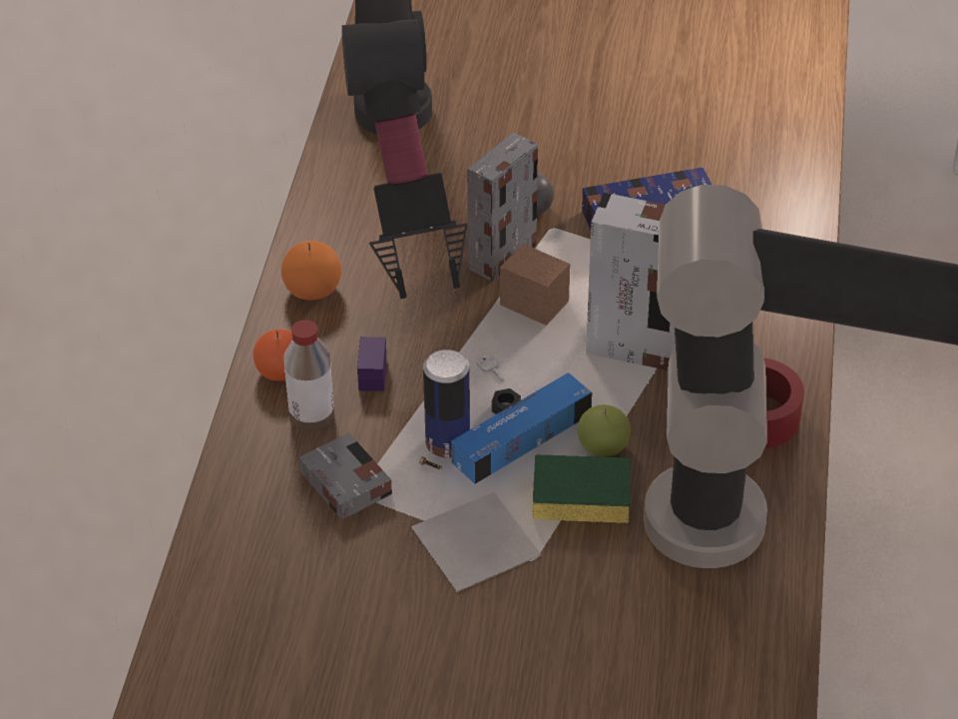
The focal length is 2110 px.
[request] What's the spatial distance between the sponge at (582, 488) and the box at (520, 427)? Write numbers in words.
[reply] Twelve centimetres
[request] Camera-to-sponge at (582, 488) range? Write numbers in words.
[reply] Two hundred forty centimetres
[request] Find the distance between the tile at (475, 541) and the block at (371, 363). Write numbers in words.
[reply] Twenty-eight centimetres
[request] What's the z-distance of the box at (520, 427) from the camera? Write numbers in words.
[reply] Two hundred forty-six centimetres
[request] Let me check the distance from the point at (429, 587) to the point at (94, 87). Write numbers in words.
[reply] Two hundred forty-two centimetres
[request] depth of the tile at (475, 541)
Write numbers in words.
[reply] Two hundred thirty-nine centimetres
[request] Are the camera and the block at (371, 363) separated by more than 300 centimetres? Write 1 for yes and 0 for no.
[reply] 0
